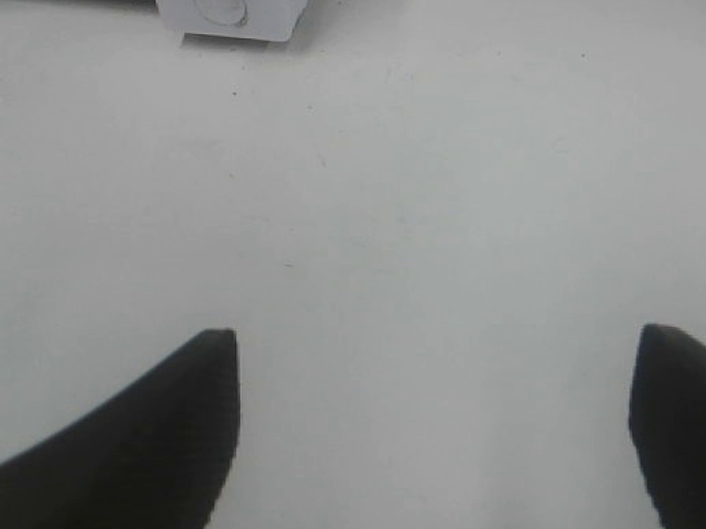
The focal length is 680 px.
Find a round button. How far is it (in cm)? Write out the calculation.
Location: (220, 3)
Edge pixels: (195, 4), (245, 4)
Span in pixels = 245 - 195 = 50 px
Physical span ≈ 3.5 cm
Distance from the camera = focal length · physical span / span in pixels = 680 · 3.5 / 50 = 47.6 cm
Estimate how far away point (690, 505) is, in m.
0.100
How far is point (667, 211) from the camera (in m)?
0.446
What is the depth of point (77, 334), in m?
0.377
